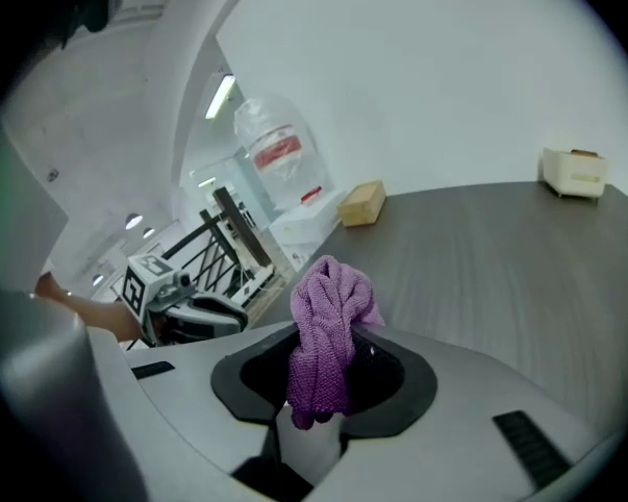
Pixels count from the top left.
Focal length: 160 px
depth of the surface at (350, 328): 9.4 cm
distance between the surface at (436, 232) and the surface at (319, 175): 48.9 cm
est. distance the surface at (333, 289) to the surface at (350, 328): 2.8 cm
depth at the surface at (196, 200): 342.0 cm
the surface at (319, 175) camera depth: 61.4 cm
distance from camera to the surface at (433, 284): 22.4 cm
